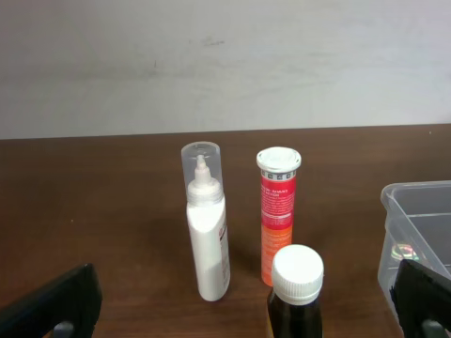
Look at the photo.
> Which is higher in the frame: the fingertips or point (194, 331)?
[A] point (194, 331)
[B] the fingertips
[B] the fingertips
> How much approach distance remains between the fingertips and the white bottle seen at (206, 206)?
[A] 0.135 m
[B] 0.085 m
[A] 0.135 m
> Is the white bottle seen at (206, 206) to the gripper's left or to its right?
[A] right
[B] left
[B] left
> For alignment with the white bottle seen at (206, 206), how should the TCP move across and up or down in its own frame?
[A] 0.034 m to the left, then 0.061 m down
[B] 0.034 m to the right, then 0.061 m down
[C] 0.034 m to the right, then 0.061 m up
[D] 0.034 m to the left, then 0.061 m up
[A] 0.034 m to the left, then 0.061 m down
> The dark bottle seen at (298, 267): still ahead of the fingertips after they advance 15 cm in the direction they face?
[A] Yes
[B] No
[B] No
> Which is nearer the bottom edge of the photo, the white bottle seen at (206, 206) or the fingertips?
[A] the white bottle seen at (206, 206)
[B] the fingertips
[B] the fingertips
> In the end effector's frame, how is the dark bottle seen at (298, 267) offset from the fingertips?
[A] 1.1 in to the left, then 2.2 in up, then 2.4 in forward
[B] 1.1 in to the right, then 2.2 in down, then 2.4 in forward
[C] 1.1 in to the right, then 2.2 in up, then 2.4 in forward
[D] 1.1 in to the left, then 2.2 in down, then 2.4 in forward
[B] 1.1 in to the right, then 2.2 in down, then 2.4 in forward
